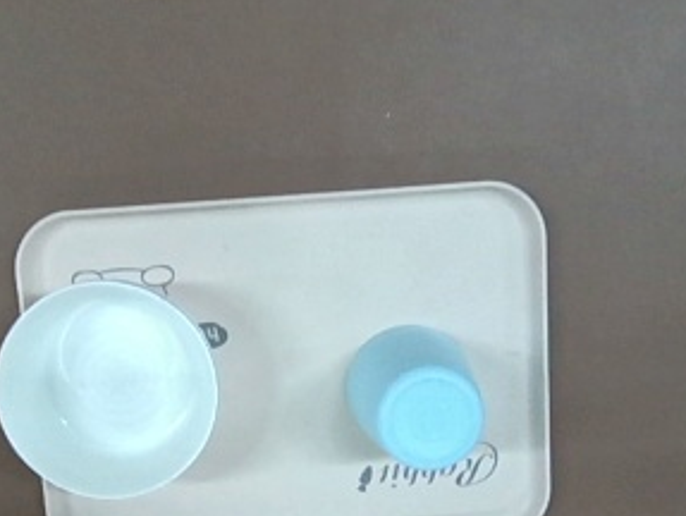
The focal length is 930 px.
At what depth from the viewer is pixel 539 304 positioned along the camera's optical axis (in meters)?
0.559

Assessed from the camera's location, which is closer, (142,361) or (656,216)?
(142,361)

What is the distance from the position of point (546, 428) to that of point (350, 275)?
0.153 m

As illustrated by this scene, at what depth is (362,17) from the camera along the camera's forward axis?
539 millimetres

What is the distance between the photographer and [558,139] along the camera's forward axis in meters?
0.554

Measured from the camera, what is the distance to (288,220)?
1.782 ft

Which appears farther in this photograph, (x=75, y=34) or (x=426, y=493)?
(x=426, y=493)

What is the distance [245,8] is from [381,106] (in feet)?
0.306

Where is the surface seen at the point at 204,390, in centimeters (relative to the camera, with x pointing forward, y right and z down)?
(50.5, -7.7, 7.3)

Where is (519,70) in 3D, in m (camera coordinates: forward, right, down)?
(0.549, 0.100, -0.105)

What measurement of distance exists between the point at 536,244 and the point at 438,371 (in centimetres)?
12.8

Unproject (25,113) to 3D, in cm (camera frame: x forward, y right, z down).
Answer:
(52.7, -18.0, -8.1)

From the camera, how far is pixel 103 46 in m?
0.528

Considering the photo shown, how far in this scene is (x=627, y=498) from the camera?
1.885 ft

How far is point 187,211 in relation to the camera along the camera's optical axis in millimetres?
538

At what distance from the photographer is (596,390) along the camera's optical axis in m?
0.568

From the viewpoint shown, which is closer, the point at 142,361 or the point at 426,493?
the point at 142,361

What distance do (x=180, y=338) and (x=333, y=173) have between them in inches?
5.10

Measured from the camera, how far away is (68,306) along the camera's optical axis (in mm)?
505

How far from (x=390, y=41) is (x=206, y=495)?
28.7 centimetres

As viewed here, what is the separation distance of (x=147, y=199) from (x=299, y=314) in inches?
4.35
